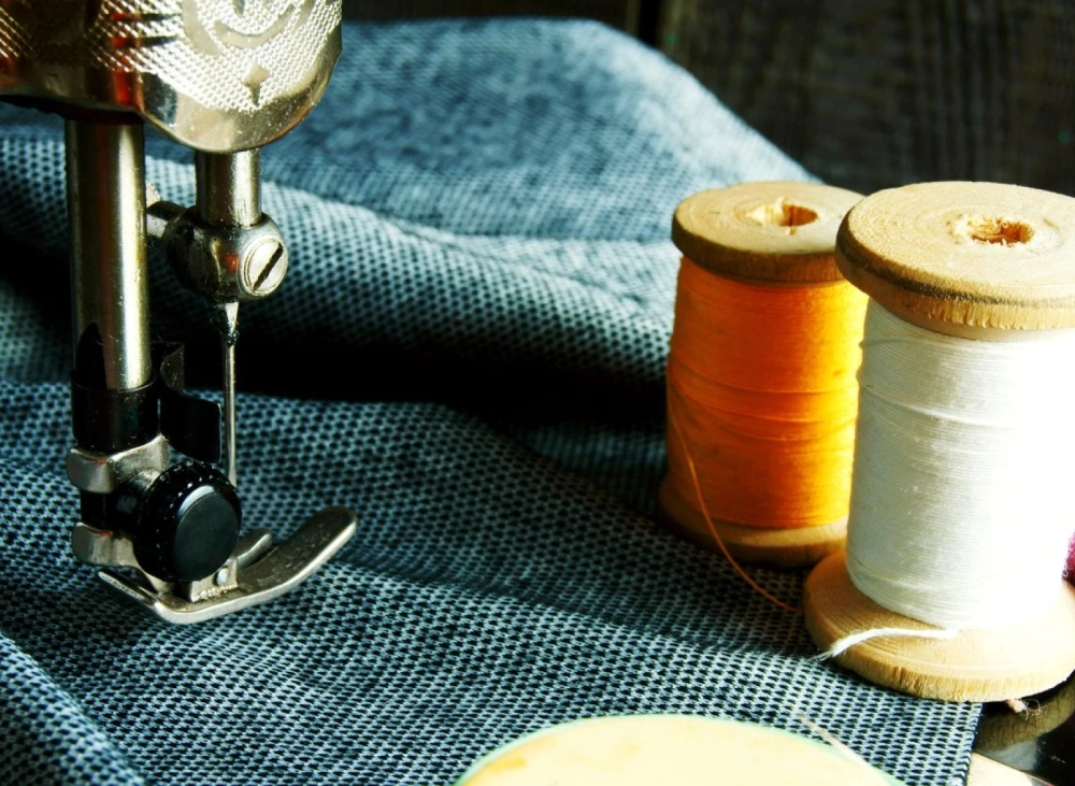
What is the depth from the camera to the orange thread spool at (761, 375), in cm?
39.6
